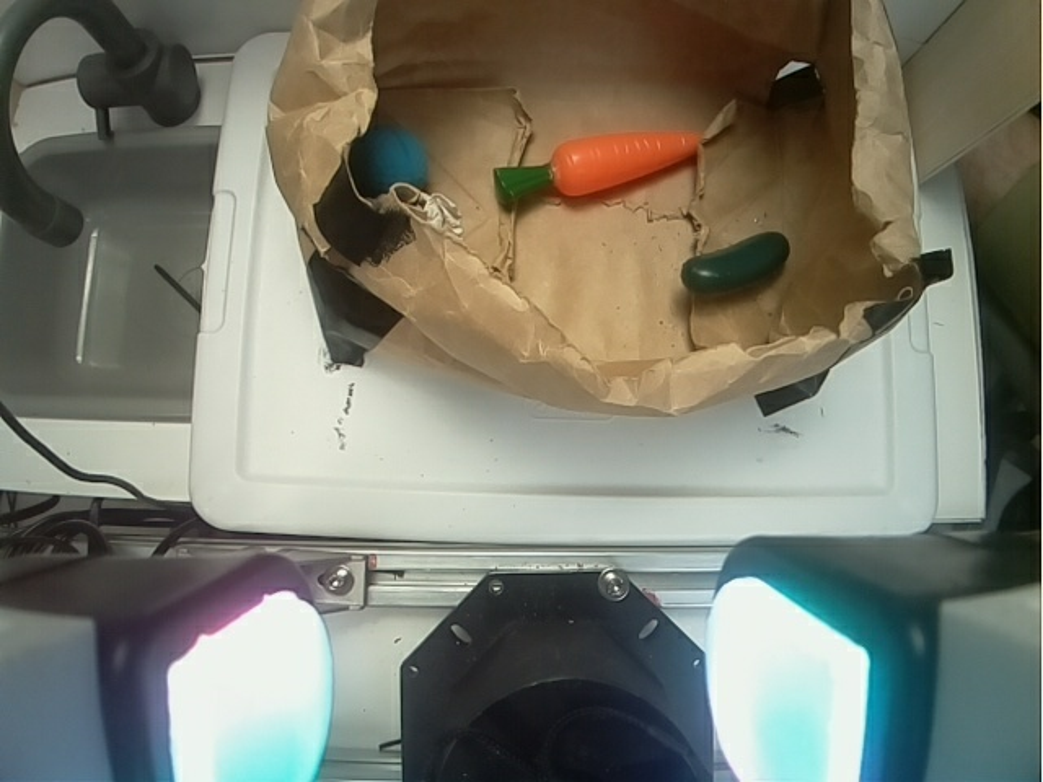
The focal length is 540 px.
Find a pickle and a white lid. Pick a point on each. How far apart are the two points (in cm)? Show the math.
Pickle: pixel (737, 264), depth ≈ 25.8 cm
White lid: pixel (538, 456), depth ≈ 27.6 cm
Gap across the image ≈ 13.5 cm
Depth gap = 27.6 − 25.8 = 1.8 cm
Distance = √(gap across the image² + depth gap²) = √(13.5² + 1.8²) = 13.6 cm
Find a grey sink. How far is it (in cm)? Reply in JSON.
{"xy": [98, 311], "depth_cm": 34.7}
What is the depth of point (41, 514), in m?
0.284
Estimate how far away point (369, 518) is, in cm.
27.4
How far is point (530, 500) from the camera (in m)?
0.274
